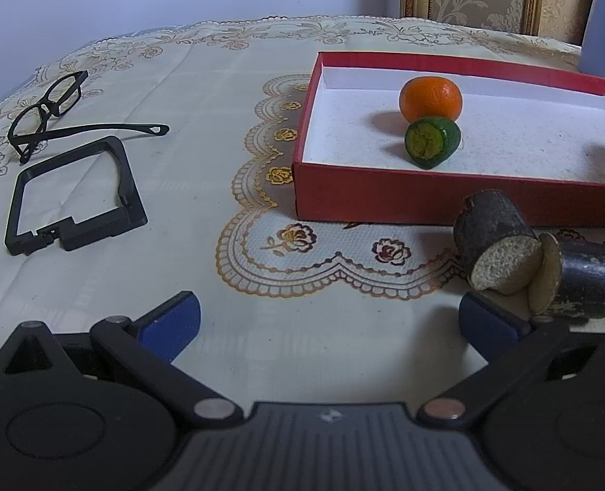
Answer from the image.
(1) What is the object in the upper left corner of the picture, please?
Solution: A pair of black-framed glasses
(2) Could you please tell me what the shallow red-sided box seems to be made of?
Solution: Cardboard
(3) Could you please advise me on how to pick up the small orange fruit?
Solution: Please grip it gently around its sides so that it isn't squashed and doesn't roll away.
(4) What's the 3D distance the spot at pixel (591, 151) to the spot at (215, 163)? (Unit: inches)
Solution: 11.0
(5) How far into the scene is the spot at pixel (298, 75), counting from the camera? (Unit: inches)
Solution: 14.0
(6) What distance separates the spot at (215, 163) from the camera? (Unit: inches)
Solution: 9.5
